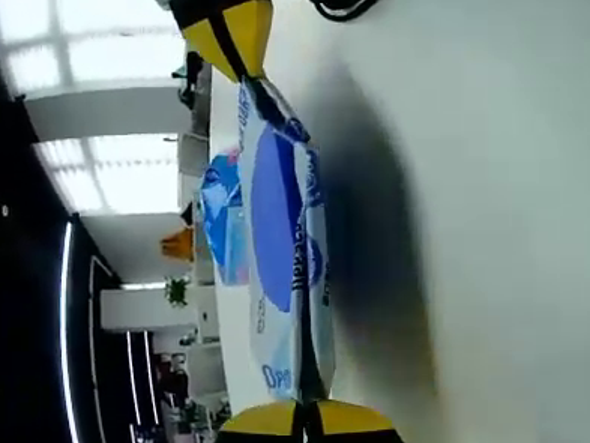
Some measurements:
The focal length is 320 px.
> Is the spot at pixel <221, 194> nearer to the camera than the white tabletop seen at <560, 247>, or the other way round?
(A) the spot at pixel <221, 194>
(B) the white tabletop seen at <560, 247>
B
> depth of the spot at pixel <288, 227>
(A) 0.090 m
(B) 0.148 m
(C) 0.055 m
B
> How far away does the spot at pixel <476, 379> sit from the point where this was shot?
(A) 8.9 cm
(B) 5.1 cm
A
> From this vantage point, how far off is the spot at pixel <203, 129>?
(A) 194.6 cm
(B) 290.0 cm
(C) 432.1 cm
B
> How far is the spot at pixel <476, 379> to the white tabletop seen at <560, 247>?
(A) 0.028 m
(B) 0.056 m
B
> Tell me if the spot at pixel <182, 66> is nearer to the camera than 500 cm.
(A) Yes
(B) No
A
